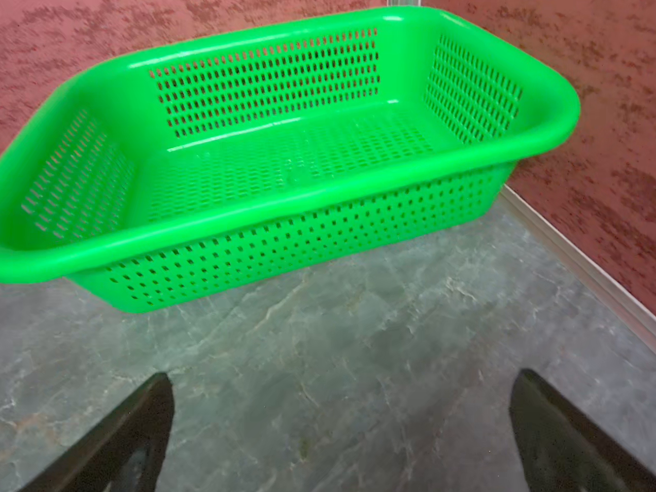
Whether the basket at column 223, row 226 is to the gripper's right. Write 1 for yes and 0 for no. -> 0
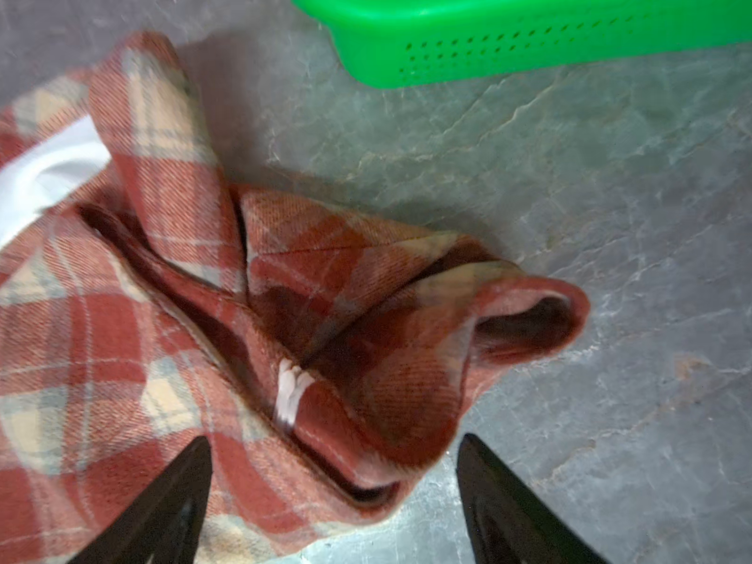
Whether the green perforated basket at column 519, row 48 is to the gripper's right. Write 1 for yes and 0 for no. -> 1
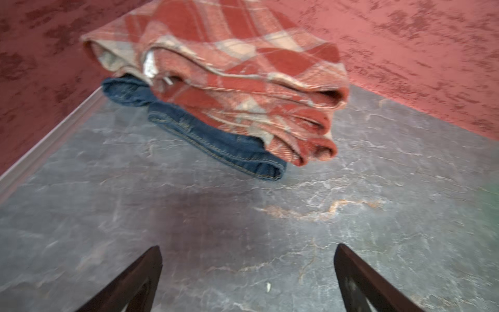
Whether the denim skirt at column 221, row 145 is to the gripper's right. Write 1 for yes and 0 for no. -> 0
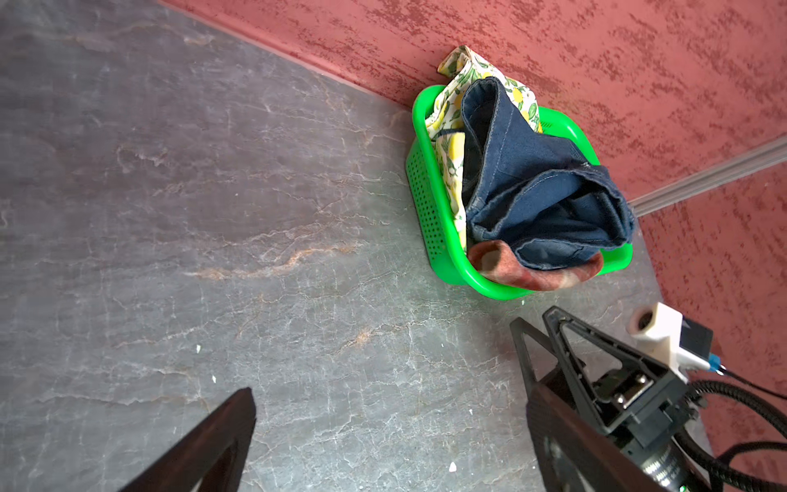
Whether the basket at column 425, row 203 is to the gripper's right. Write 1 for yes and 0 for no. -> 1
